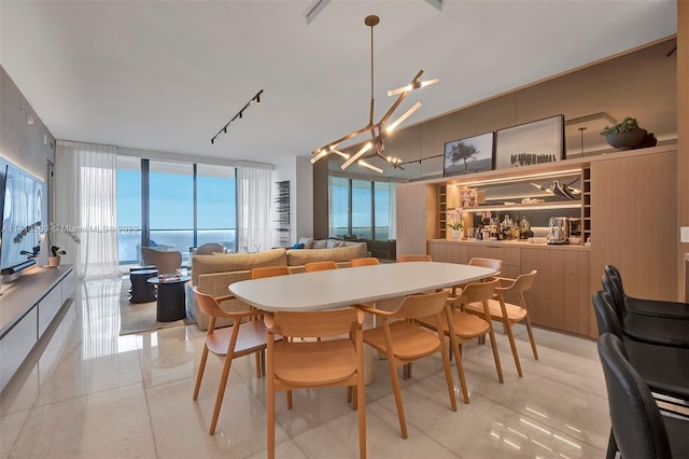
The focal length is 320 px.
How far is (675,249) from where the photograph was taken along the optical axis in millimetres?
2799

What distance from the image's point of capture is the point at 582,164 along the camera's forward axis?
3412 millimetres

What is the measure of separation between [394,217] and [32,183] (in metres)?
5.62

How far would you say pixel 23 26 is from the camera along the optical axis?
9.32 ft

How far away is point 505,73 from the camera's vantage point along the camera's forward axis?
146 inches

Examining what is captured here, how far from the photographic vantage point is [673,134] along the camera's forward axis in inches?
131

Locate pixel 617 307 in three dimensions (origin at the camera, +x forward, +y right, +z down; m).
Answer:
(1.77, 1.51, 0.43)

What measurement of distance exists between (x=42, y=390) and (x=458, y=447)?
288cm

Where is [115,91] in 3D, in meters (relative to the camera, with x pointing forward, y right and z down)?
(4.20, -3.01, -1.82)

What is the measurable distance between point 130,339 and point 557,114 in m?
5.64

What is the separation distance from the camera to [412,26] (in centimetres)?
286

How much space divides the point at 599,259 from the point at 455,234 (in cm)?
193

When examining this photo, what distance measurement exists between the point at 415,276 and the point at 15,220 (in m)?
4.33

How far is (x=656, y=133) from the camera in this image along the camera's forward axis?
3430 mm

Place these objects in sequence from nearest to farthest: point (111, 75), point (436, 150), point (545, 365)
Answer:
point (545, 365)
point (111, 75)
point (436, 150)

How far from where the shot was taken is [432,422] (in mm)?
1934

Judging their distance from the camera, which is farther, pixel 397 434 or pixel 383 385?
pixel 383 385

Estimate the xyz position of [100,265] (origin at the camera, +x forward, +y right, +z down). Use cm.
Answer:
(705, -539, 80)

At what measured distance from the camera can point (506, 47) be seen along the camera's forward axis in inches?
126

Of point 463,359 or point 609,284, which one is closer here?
point 609,284

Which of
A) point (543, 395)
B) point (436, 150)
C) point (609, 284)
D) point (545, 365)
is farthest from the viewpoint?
point (436, 150)

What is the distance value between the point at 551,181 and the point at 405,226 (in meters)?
2.09

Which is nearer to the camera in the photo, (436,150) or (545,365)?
(545,365)
